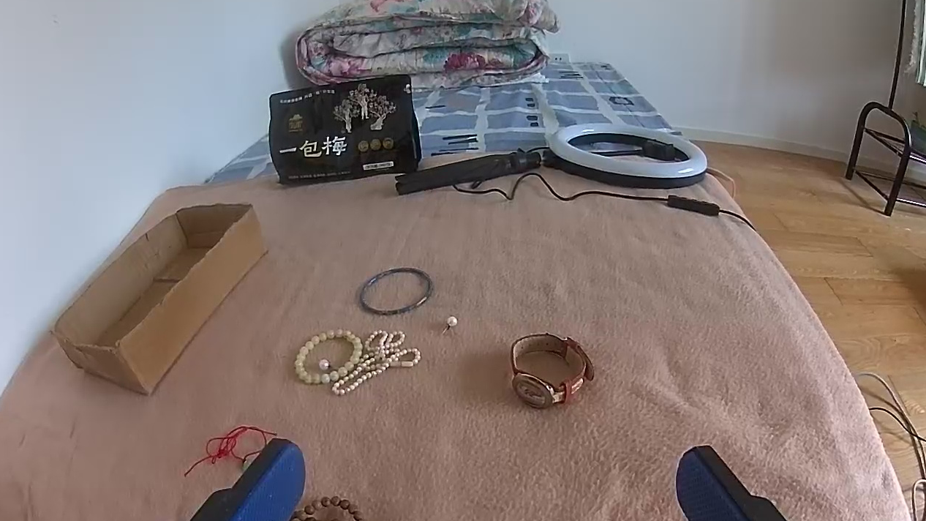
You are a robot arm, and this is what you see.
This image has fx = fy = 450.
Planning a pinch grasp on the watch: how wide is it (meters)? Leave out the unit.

0.059

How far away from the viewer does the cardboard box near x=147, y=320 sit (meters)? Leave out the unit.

0.321

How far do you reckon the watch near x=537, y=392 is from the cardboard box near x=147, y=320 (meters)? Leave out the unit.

0.347

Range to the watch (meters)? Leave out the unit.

0.311

